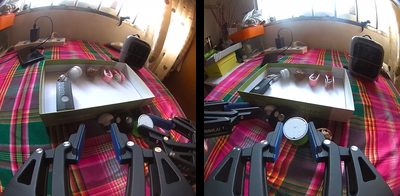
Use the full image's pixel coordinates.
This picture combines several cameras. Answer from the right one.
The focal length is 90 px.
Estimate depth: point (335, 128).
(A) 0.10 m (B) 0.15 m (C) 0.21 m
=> B
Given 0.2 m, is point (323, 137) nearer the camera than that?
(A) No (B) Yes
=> B
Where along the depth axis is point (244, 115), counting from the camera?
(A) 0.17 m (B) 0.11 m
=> B
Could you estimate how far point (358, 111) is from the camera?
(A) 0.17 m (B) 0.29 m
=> A
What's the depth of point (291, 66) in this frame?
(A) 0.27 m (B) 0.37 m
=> A
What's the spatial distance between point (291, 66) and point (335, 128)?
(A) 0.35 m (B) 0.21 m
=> B
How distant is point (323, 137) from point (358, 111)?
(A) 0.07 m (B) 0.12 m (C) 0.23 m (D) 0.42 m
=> B
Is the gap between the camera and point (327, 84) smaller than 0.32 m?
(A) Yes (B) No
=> A
